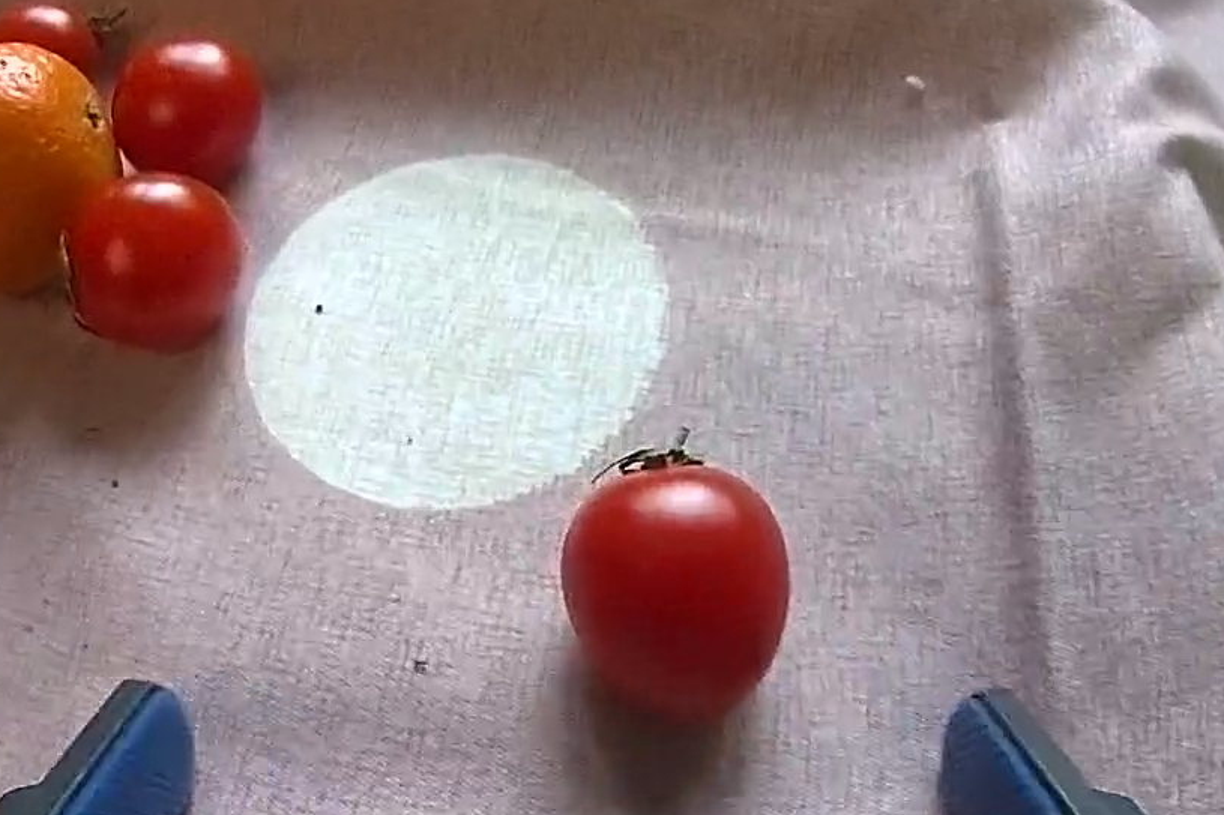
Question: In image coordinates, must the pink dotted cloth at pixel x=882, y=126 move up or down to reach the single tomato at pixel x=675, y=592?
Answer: Down.

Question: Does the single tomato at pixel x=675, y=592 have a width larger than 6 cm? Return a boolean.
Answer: False

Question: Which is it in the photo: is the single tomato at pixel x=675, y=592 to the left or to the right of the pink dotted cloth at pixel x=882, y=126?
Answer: Left.

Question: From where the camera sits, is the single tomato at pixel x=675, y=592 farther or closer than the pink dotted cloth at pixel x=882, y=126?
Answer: Closer.

